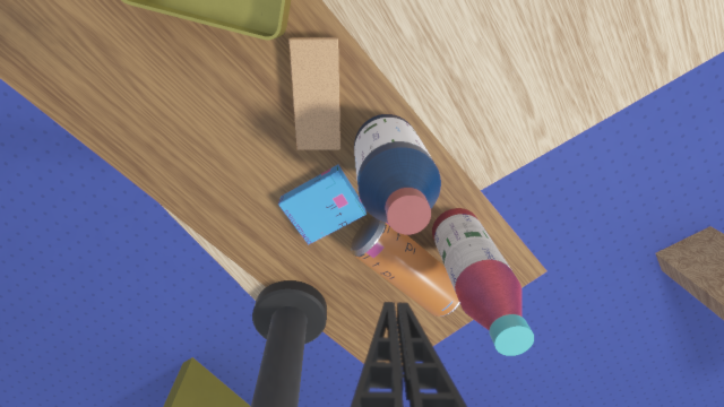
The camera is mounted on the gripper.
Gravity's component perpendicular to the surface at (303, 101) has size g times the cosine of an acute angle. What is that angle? 0 deg
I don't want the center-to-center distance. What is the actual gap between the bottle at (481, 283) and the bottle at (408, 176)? 71 millimeters
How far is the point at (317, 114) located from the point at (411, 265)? 181 millimeters
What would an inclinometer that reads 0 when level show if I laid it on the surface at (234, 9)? 0 deg
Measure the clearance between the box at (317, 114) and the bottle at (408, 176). 14 millimeters
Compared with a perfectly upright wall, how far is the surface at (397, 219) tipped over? 90 deg
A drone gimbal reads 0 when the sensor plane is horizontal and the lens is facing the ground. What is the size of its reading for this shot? 26 deg
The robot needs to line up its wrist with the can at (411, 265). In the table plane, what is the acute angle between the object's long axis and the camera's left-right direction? 43 deg
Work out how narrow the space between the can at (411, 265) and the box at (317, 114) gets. 85 millimeters
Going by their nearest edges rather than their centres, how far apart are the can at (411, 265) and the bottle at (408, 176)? 39 millimeters
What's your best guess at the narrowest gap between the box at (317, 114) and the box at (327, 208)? 23 millimeters
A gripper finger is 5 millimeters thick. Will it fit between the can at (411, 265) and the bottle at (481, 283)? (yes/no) Yes
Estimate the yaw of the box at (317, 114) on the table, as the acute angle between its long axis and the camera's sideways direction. 90 deg
